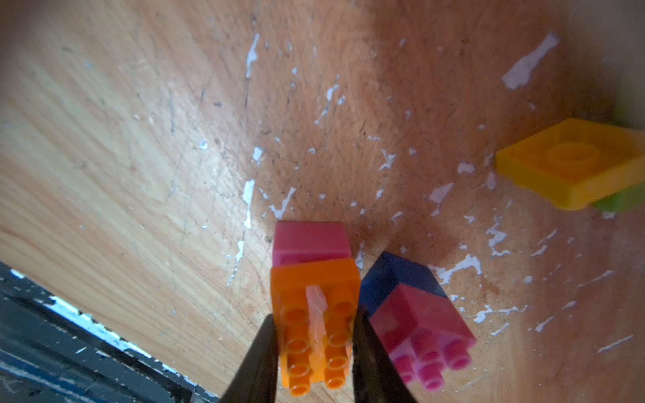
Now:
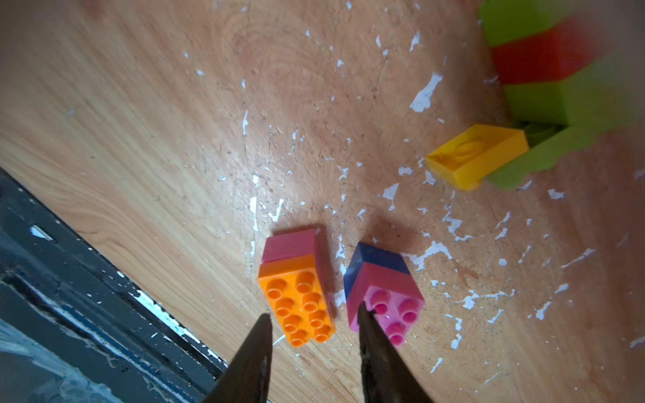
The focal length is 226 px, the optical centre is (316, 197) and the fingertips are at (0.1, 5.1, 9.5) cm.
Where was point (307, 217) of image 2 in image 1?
[324, 215]
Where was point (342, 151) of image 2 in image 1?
[394, 130]
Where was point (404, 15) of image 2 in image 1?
out of view
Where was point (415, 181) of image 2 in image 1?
[473, 182]
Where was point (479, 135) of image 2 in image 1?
[581, 135]
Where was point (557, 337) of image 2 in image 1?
[544, 346]
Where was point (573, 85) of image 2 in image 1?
out of view
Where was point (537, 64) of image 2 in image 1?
out of view
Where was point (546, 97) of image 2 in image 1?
out of view
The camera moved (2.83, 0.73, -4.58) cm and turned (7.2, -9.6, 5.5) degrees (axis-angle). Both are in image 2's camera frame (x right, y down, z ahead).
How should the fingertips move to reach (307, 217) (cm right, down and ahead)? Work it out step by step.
Match in image 1: (324, 215)
Lens distortion: small
With the camera's turn undone = (324, 215) rotated by (-7.2, 9.6, -5.5) degrees = (366, 242)
Shift in x = 366 − 307 = 59 px
Pixels from centre = 366 − 316 = 50 px
Depth = (focal length × move right − pixels from centre × move ahead) ÷ shift = (226 × 2.83 − 50 × (-4.58)) ÷ 59 = (639.58 − (-229)) ÷ 59 = 868.58 ÷ 59 = 14.7 cm
Right of the camera = (x − centre x) × depth ÷ focal length = (307 − 316) × 14.7 ÷ 226 = -0.6 cm
Down from the camera = (y − centre y) × depth ÷ focal length = (217 − 197) × 14.7 ÷ 226 = 1.3 cm
Offset = (right, down, depth) − fingertips = (-0.6, 1.3, 14.7) − (0.1, 5.1, 9.5) = (-0.7, -3.8, 5.2) cm
Would closing now pinch that exact spot? no
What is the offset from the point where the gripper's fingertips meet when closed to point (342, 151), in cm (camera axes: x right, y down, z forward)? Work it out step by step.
Match in image 1: (394, 130)
Lens distortion: small
With the camera's turn undone = (394, 130) rotated by (-7.2, 9.6, -5.5) degrees = (430, 147)
Shift in x = 430 − 342 = 88 px
Pixels from centre = 430 − 316 = 114 px
Depth = (focal length × move right − pixels from centre × move ahead) ÷ shift = (226 × 2.83 − 114 × (-4.58)) ÷ 88 = (639.58 − (-522.12)) ÷ 88 = 1161.7 ÷ 88 = 13.2 cm
Right of the camera ≈ 1.5 cm
Down from the camera ≈ -2.5 cm
Offset = (right, down, depth) − fingertips = (1.5, -2.5, 13.2) − (0.1, 5.1, 9.5) = (1.4, -7.6, 3.7) cm
Would closing now pinch that exact spot? no
